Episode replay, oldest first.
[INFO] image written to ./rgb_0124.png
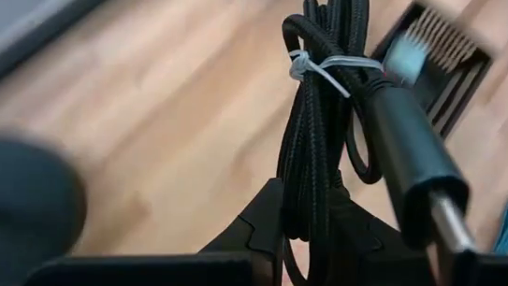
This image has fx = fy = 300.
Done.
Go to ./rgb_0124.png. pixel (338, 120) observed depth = 3.5 inches
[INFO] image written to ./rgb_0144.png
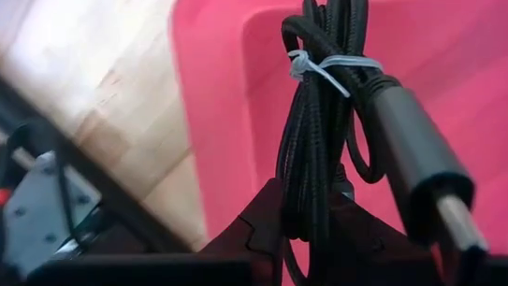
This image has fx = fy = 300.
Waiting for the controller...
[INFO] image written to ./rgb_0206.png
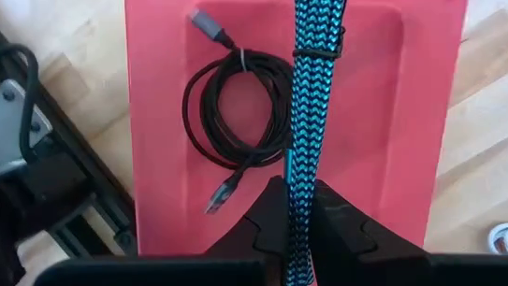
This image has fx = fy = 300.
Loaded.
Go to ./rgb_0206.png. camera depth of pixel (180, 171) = 10.1 inches
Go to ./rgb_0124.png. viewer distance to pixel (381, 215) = 13.2 inches
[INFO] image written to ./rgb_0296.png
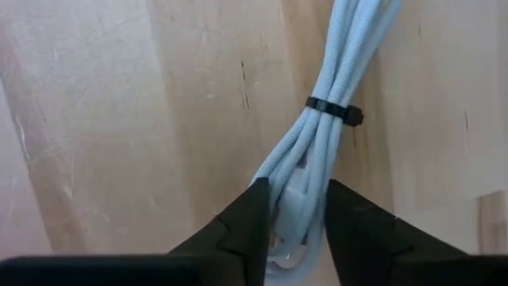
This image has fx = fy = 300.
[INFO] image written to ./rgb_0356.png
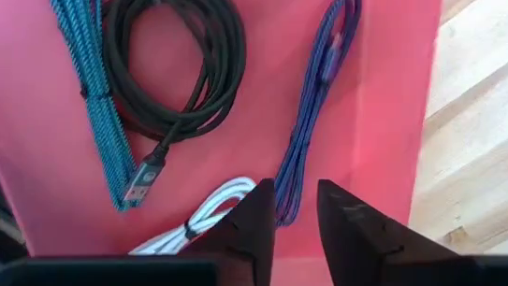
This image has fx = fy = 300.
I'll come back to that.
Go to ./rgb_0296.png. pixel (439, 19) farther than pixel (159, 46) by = 0.9 inches
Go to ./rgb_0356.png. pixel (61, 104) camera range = 6.9 inches
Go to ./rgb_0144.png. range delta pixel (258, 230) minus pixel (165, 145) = -5.9 inches
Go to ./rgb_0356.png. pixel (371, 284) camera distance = 2.5 inches
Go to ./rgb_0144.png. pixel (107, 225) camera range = 8.6 inches
